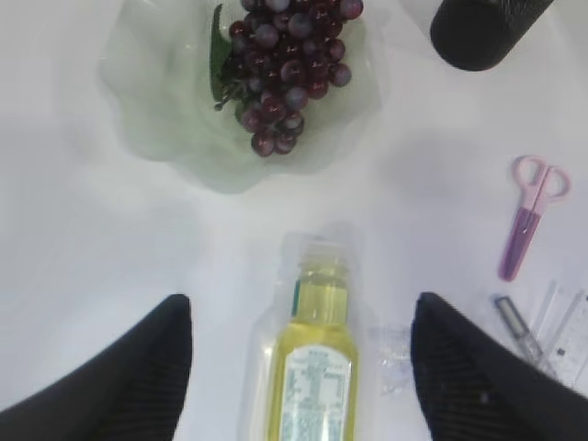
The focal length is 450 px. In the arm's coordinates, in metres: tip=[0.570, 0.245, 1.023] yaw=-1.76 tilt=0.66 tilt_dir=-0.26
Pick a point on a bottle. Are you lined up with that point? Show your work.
Bottle: at (313, 388)
Going straight down, the gripper lands at: (280, 340)
Gap right in the picture ≈ 0.022 m
Gap up in the picture ≈ -0.029 m
Picture right, in the arm's axes = (cos(yaw), sin(yaw)) = (cos(-1.76), sin(-1.76)) = (-0.188, -0.982)
Picture up, in the arm's axes = (-sin(yaw), cos(yaw)) = (0.982, -0.188)
Move = gap right × picture right + gap up × picture up = 0.022 × (-0.188, -0.982) + (-0.029) × (0.982, -0.188) = (-0.033, -0.016) m
New position = tip + move = (0.570, 0.245) + (-0.033, -0.016) = (0.537, 0.229) m
Length of the move = √((-0.033)² + (-0.016)²) = 0.037 m
Lined up (within 0.02 m)? 0.037 ≥ 0.02, so no
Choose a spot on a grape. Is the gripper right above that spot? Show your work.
Grape: at (299, 25)
Going straight down, the gripper lands at: (280, 340)
Gap right in the picture ≈ 0.007 m
Gap up in the picture ≈ 0.227 m
Picture right, in the arm's axes = (cos(yaw), sin(yaw)) = (cos(-1.76), sin(-1.76)) = (-0.188, -0.982)
Picture up, in the arm's axes = (-sin(yaw), cos(yaw)) = (0.982, -0.188)
Move = gap right × picture right + gap up × picture up = 0.007 × (-0.188, -0.982) + 0.227 × (0.982, -0.188) = (0.222, -0.050) m
New position = tip + move = (0.570, 0.245) + (0.222, -0.050) = (0.792, 0.195) m
Length of the move = √(0.222² + (-0.050)²) = 0.228 m
Lined up (within 0.02 m)? 0.228 ≥ 0.02, so no
